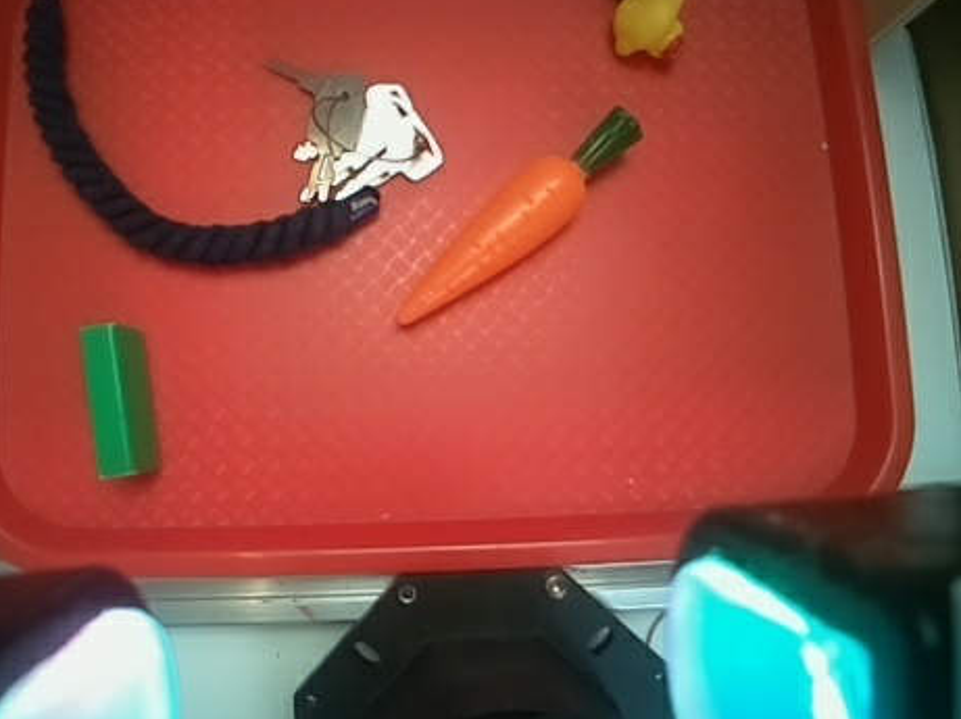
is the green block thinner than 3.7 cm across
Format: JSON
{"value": true}
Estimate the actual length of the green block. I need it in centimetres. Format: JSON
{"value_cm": 6.1}
